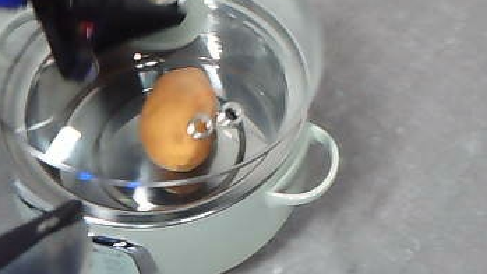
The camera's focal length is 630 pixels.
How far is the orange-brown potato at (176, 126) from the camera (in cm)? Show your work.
True size ≈ 8.5 cm
Opposite edges: (171, 169), (183, 69)
Size in pixels = √((183 - 171)² + (169 - 69)²) = 101 px
Distance from the camera = focal length × true size / size in pixels = 630 × 8.5 / 101 = 53.0 cm
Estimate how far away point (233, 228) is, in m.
0.471
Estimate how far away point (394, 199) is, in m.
0.603
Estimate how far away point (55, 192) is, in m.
0.442
